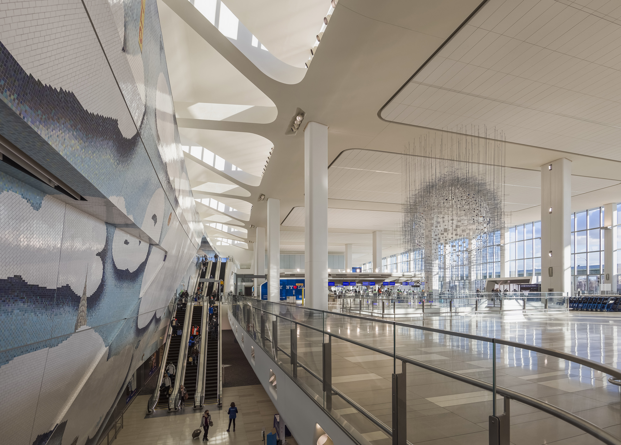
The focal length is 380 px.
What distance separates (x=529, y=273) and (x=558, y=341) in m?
29.7

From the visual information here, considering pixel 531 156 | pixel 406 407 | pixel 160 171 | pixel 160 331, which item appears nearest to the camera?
pixel 406 407

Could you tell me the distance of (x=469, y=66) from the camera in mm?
9125

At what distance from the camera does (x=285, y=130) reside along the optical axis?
41.8 feet

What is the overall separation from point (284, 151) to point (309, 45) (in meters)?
4.98

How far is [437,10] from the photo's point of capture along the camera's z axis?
720 cm

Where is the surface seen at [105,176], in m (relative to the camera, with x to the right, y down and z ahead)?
(-2.23, -0.49, 4.14)

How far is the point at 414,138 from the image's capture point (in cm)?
1373

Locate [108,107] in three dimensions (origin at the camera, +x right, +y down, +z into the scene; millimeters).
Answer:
(-1984, -1132, 3750)

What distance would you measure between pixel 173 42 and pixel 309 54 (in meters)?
3.81

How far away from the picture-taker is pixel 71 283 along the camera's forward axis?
4188 millimetres

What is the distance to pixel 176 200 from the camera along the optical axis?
11.2 metres

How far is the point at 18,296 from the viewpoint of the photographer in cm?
310

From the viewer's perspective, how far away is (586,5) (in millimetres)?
7238

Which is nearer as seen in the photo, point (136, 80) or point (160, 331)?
point (136, 80)

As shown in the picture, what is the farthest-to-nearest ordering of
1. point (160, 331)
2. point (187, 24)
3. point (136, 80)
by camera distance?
1. point (160, 331)
2. point (187, 24)
3. point (136, 80)

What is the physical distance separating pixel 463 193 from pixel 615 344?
19.6 feet

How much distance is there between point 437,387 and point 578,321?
14827 millimetres

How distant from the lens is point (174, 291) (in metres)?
19.8

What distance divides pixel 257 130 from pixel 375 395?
10381 millimetres

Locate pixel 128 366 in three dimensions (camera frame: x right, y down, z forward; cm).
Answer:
(-449, 354, 941)

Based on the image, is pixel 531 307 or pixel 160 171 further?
pixel 531 307

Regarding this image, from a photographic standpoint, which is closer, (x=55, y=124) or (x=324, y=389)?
(x=55, y=124)
